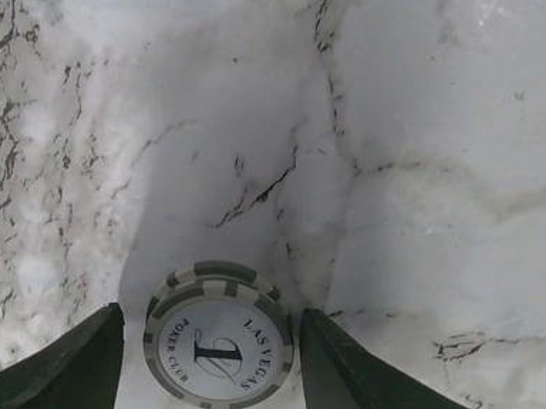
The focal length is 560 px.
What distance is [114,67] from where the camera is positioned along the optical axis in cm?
12.8

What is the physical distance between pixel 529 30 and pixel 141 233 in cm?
10.0

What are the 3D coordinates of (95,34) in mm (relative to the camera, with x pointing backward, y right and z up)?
(-125, -40, 38)

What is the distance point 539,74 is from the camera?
12.7 centimetres

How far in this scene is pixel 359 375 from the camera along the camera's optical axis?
95 millimetres

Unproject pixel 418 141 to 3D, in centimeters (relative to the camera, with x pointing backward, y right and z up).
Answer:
(-13.2, 3.3, 1.4)

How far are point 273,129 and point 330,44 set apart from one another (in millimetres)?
22

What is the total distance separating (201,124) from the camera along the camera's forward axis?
0.132m

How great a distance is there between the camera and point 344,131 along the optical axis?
132 millimetres

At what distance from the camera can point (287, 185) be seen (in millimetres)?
137

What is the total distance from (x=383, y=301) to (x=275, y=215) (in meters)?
0.038

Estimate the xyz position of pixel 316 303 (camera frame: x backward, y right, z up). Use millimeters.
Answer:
(-148, 11, -27)

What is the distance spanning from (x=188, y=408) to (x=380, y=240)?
0.252 feet

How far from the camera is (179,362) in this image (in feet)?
0.473

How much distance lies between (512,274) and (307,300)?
52 millimetres

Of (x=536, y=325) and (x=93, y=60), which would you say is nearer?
(x=93, y=60)

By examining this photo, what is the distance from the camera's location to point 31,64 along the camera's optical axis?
12.8cm

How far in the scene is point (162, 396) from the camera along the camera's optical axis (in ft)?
0.529

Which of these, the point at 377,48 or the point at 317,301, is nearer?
the point at 377,48

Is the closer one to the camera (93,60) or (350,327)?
(93,60)
